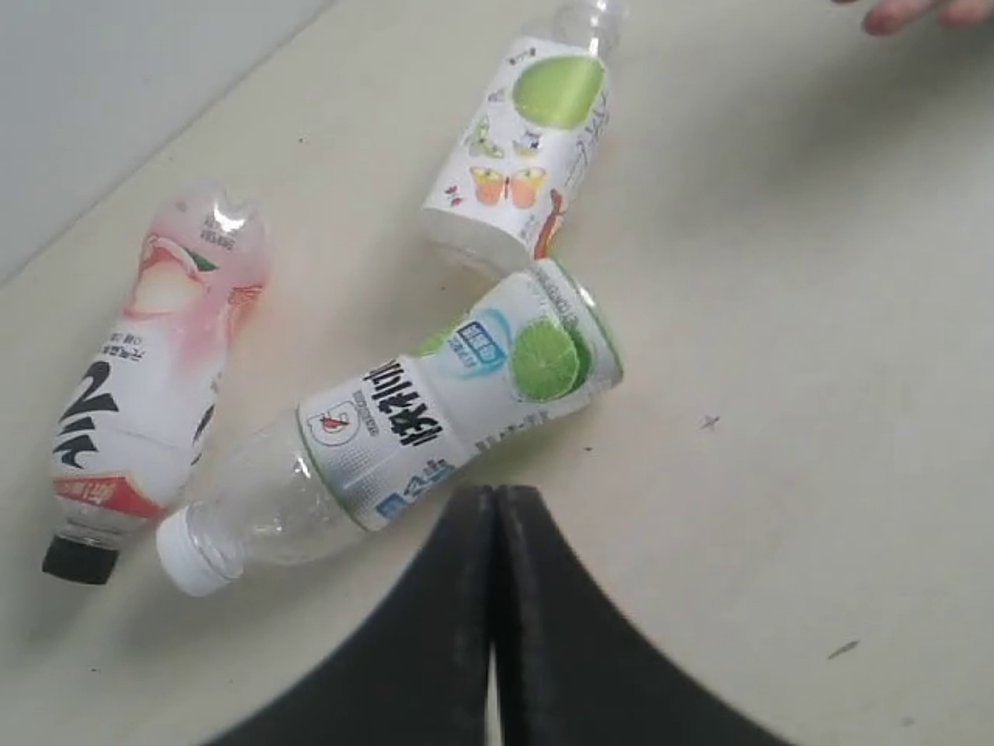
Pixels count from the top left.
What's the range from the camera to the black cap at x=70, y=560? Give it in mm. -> about 361 millimeters
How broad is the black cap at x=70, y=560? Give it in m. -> about 0.018 meters
